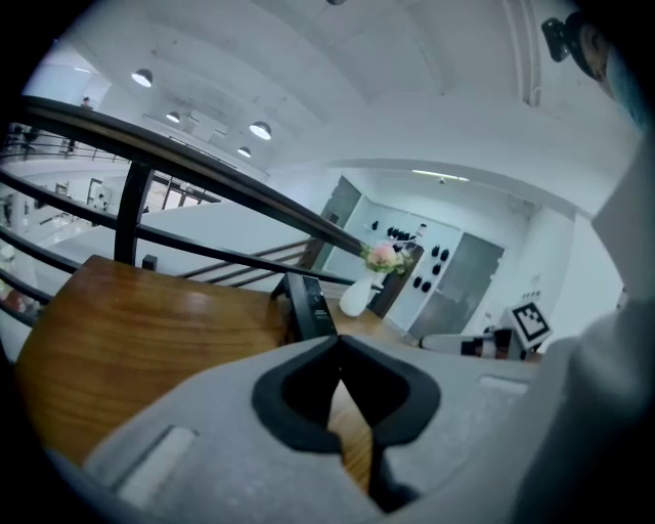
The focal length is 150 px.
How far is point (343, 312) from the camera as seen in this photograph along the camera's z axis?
2.436ft

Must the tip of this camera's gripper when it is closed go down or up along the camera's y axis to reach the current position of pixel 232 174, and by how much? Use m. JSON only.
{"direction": "up", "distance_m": 0.317}

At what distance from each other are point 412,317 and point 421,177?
372.0 cm

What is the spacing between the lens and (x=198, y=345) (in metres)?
0.23

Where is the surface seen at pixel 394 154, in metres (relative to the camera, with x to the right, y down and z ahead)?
(0.895, -1.574, 1.917)

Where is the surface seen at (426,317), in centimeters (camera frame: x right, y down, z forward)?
(226.7, 139.2, 333.0)

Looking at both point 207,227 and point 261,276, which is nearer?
point 207,227

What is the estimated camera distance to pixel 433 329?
3.16 meters

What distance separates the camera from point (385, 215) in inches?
173.72

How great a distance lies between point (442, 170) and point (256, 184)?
2.21 meters

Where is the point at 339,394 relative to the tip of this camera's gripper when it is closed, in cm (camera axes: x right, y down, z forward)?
(0.5, 25.5, 18.1)

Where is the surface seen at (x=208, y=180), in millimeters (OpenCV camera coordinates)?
(-371, -239, 353)

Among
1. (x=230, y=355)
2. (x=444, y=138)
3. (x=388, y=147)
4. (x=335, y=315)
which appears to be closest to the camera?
(x=230, y=355)

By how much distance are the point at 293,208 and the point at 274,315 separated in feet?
1.28

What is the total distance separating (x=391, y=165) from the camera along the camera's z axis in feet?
6.95

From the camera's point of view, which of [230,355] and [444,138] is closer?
[230,355]

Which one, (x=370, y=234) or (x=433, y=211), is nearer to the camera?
(x=433, y=211)

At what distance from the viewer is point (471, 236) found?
2.92 metres

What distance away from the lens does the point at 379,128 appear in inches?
84.29

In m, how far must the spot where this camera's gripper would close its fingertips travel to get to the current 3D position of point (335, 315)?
0.60

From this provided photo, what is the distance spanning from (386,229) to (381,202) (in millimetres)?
888

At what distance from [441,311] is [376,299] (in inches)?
110.95

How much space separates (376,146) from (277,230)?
2.10 meters

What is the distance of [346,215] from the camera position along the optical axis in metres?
4.48

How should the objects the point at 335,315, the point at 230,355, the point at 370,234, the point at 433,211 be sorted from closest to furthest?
1. the point at 230,355
2. the point at 335,315
3. the point at 433,211
4. the point at 370,234

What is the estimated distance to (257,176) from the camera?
5052 millimetres

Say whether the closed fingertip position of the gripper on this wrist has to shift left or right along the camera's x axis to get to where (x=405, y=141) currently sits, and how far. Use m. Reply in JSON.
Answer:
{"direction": "right", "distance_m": 1.045}
